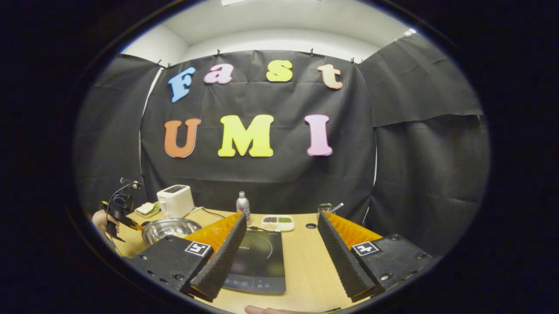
Prompt: Determine the distance from the cooktop near (x=257, y=257) to the spot at (x=365, y=120). Report lengths in meters. Digits only.
Response: 1.123

Prompt: What's the z-distance of the cooktop near (x=257, y=257) from the camera? Report lengths in meters. Digits only.
Response: 0.334

Prompt: depth of the spot at (x=325, y=99)
Report lengths in meters. Digits only.
Response: 0.905

Prompt: Roughly how far is the spot at (x=224, y=245) from the spot at (x=184, y=75) in the actual scene? Report lengths in meters. Digits only.
Response: 1.376

Prompt: Estimate depth: the spot at (x=184, y=75). Report lengths in meters. Digits only.
Response: 0.754

